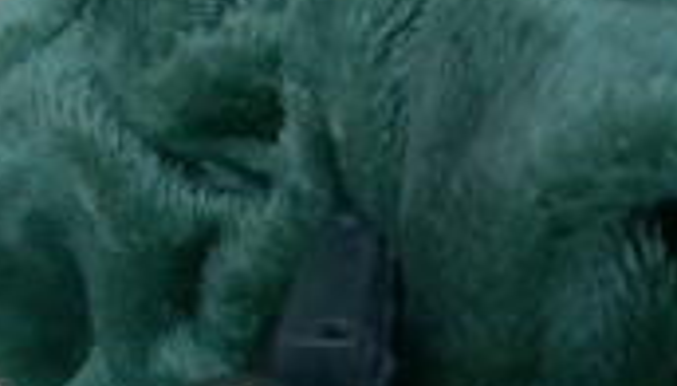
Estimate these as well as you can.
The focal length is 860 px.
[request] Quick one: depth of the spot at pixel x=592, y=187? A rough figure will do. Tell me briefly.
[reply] The depth is 7 centimetres.
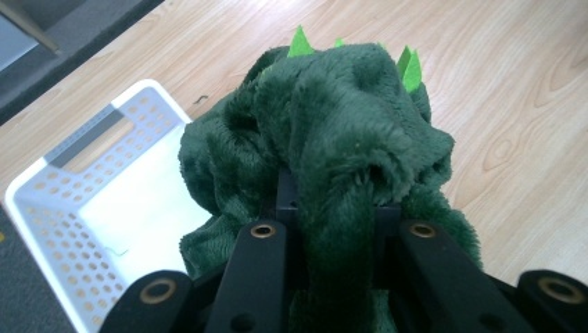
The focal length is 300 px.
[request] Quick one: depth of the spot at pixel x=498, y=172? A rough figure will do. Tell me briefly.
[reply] The depth is 31 centimetres.
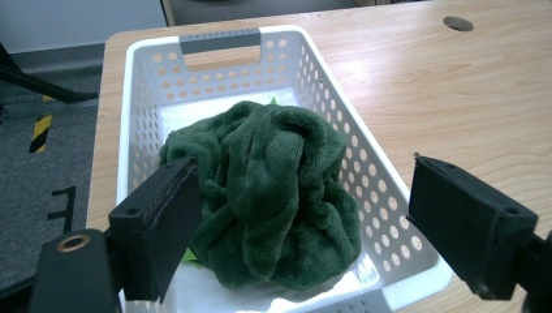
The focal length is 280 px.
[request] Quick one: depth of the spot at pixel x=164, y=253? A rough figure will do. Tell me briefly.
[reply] The depth is 7 centimetres.
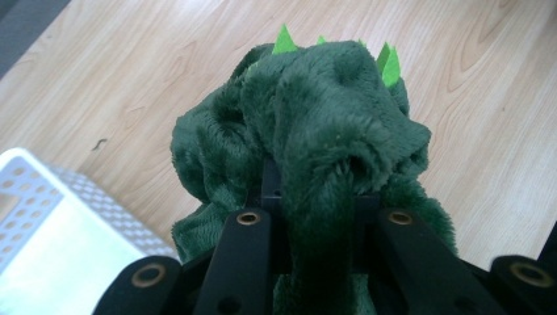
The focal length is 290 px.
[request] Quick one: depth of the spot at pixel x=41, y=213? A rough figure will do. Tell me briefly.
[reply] The depth is 29 centimetres.
